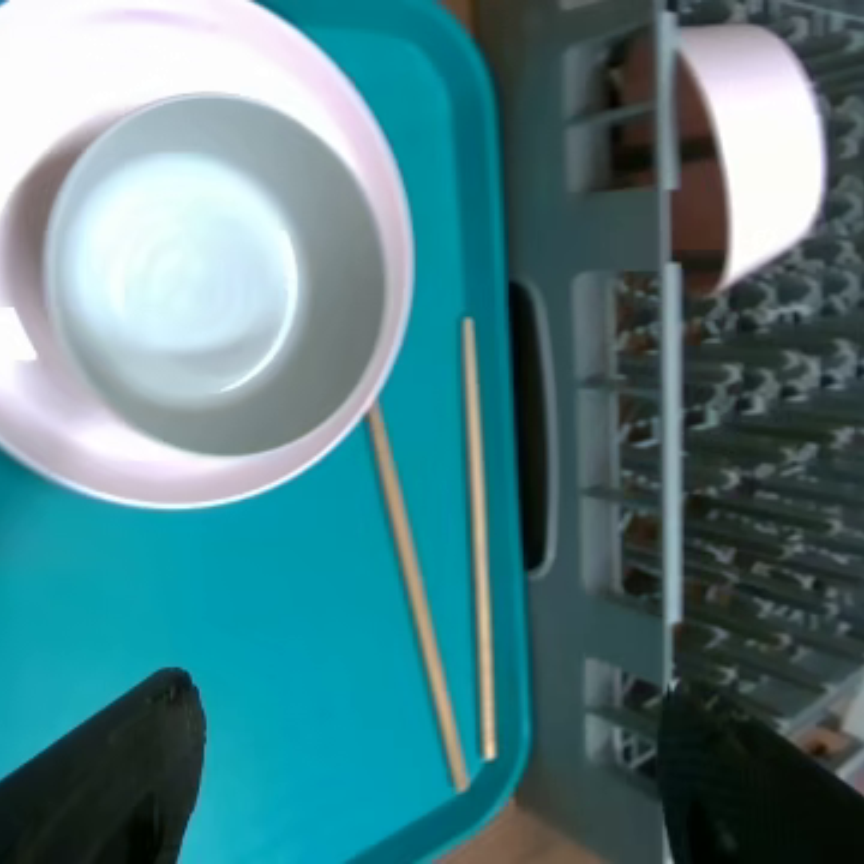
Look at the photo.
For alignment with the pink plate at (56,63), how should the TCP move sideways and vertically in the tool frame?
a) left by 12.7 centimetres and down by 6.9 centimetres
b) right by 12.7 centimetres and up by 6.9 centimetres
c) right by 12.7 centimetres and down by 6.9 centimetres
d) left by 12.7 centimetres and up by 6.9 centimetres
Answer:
d
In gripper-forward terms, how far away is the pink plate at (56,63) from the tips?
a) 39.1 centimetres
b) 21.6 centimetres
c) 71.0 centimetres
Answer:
b
